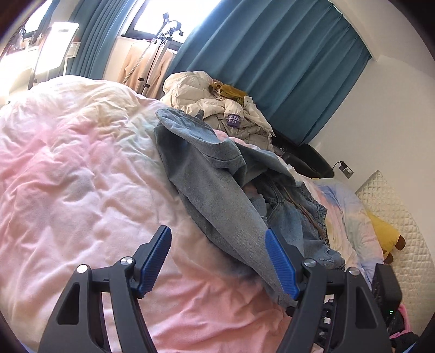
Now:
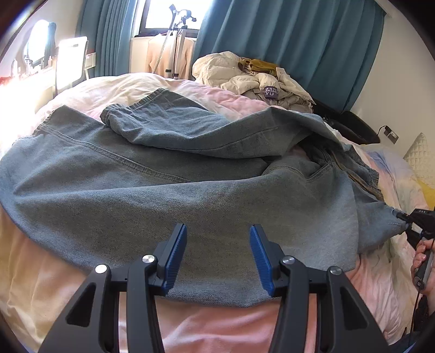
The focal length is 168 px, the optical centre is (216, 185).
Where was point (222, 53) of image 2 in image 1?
[196, 72]
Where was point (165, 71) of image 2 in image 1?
[138, 78]
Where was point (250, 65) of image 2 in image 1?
[220, 90]
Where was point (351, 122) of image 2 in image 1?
[308, 155]
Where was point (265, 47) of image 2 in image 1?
[239, 74]
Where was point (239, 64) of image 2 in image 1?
[210, 86]
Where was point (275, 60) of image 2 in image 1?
[245, 87]
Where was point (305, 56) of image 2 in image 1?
[276, 87]
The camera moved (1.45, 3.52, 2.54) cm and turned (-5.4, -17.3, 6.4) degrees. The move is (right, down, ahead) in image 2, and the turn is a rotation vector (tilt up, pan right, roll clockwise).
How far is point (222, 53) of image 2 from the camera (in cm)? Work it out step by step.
Same point in image 1: (196, 72)
Lens distortion: too large to triangulate
Depth ≈ 104.4 cm
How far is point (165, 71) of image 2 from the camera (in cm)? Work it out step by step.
Same point in image 1: (138, 78)
Lens distortion: too large to triangulate
Depth ≈ 108.1 cm
